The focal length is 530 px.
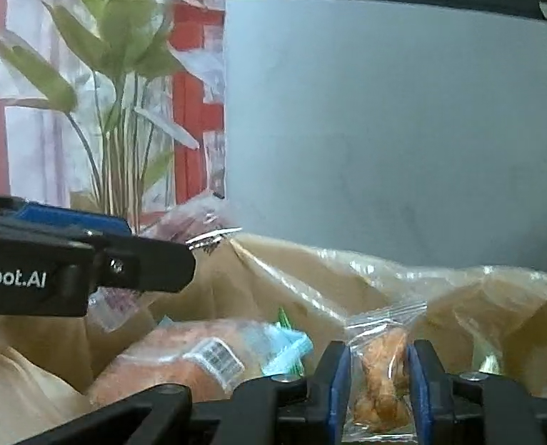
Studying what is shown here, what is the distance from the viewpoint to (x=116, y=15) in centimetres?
67.3

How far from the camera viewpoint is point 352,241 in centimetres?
125.9

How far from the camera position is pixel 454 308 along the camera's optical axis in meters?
0.273

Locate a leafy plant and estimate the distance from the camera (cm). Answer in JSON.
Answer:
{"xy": [111, 37], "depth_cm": 67.5}

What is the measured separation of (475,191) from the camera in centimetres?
129.5

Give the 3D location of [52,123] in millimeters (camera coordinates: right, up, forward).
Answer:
(-289, 123, 638)

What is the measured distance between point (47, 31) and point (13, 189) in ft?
0.647

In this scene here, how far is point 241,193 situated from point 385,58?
0.454 m

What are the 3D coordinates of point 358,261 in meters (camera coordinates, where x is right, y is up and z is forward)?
(0.050, -0.023, 0.313)

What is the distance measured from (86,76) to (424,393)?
66.7 cm

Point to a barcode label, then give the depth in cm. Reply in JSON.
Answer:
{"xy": [222, 363], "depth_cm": 25.3}

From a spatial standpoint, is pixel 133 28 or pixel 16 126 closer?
pixel 16 126

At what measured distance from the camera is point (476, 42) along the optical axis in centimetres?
121.5

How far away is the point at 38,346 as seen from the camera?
0.807ft

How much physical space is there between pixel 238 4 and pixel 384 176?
0.524 meters

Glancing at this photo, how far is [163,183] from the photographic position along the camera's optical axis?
80.0cm

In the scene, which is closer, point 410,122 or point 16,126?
point 16,126

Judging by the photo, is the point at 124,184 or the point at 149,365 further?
the point at 124,184

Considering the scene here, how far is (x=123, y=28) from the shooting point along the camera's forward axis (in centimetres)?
68.6
